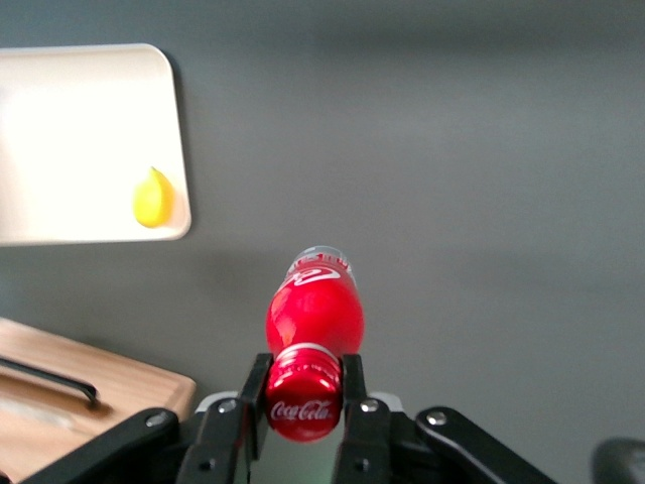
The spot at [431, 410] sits 10.4 cm from the camera.
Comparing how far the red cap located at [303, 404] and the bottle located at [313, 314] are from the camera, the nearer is the red cap.
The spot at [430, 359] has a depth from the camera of 62.6 cm.
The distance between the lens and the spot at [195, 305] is 60.9 cm.
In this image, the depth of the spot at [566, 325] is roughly 60.8 cm.
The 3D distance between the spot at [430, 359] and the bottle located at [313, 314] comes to 51.3 cm.
